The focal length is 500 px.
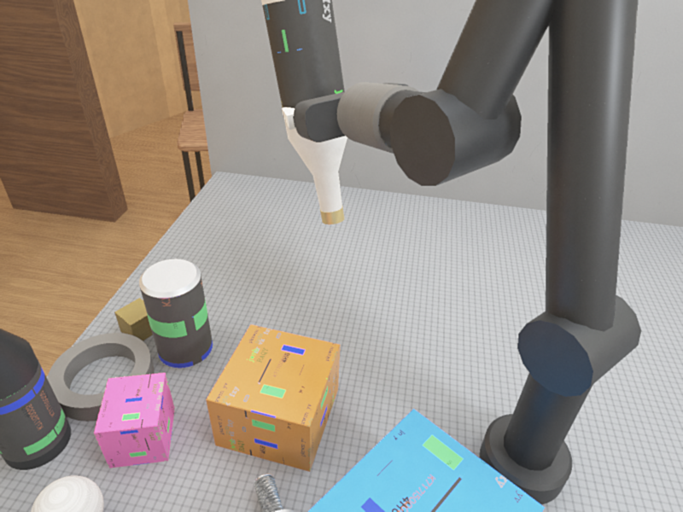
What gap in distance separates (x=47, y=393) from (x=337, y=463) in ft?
0.96

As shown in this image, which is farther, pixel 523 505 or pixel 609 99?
pixel 523 505

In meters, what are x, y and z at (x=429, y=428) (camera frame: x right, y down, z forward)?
(0.081, 0.158, 0.458)

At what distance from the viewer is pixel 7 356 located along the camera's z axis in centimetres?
43.4

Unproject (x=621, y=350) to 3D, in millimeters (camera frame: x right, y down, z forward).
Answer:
(215, 72, 384)

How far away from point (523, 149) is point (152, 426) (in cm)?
72.2

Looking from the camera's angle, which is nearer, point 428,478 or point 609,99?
point 609,99

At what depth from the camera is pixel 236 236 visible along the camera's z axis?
0.83m

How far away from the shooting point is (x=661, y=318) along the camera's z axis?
0.71 metres

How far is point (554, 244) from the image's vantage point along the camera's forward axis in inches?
14.38

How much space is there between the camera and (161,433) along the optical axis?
49.0 cm

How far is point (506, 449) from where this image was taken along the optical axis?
0.49 m

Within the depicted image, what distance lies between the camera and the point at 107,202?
237.8cm

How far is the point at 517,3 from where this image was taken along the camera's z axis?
0.30m

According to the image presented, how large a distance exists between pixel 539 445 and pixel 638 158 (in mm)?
605

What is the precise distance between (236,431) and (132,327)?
212mm

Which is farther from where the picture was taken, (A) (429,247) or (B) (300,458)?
(A) (429,247)
